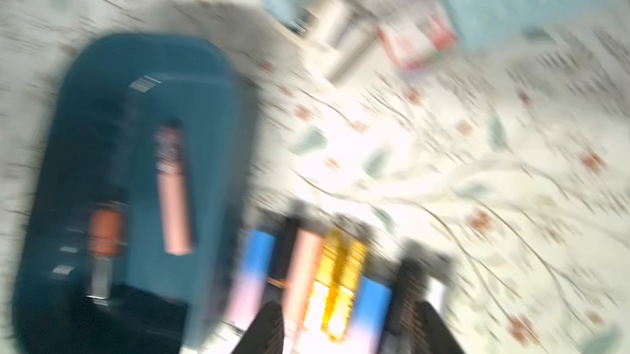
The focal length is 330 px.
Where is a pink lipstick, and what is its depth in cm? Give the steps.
Position in the image: (174, 193)
Edge pixels: (166, 126), (179, 255)
Size in pixels = √((179 − 166)² + (255 − 126)²) = 130 px
True size ≈ 10.8 cm
Distance = focal length × true size ÷ size in pixels = 330 × 10.8 ÷ 130 = 27.4 cm
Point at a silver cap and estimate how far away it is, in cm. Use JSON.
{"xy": [102, 277], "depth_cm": 28.4}
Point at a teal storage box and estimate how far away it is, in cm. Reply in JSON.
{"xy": [103, 132], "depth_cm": 29.0}
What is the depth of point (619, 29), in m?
0.251
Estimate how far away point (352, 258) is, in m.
0.253
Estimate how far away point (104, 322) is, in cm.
28.0
